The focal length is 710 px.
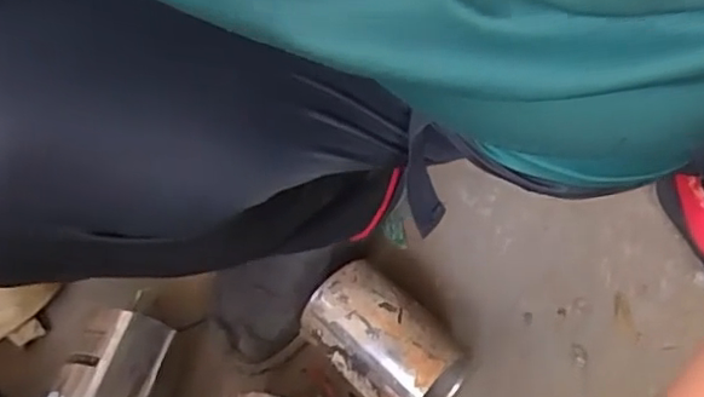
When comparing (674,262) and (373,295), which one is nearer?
(373,295)

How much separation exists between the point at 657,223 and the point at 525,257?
149mm

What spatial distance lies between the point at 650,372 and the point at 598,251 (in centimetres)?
13.9

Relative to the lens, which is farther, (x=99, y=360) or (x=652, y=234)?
(x=652, y=234)

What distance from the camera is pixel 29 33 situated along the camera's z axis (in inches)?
11.06

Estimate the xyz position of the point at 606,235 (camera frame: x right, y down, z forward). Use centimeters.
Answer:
(27.0, 3.9, 72.6)

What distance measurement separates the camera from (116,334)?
60.2cm

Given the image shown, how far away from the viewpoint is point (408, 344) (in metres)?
0.569

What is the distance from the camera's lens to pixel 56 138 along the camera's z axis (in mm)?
289

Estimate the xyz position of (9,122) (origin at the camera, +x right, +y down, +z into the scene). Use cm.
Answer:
(-12.6, -2.7, 27.8)

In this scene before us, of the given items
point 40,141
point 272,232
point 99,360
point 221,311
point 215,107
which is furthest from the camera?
point 221,311

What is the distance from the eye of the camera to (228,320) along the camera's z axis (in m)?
0.652

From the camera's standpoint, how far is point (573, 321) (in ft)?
2.180

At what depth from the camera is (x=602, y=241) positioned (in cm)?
72.3

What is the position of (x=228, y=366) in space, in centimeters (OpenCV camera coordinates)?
(-11.1, 15.2, 64.6)

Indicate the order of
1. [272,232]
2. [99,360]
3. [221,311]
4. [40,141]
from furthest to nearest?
[221,311] → [99,360] → [272,232] → [40,141]

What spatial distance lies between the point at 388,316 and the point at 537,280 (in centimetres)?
19.0

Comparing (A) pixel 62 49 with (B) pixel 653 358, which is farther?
(B) pixel 653 358

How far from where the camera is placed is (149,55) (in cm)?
30.7

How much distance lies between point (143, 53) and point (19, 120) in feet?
0.181

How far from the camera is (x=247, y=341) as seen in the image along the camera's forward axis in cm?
64.4

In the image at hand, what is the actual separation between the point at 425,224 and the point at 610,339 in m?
0.301
